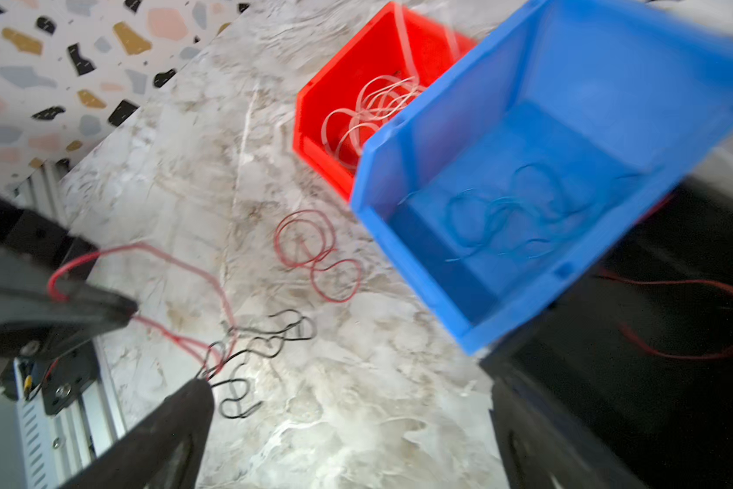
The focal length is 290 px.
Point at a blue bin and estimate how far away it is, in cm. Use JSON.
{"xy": [514, 171], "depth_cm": 29.9}
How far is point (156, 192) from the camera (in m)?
0.43
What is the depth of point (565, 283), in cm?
16.1
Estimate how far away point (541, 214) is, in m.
0.28
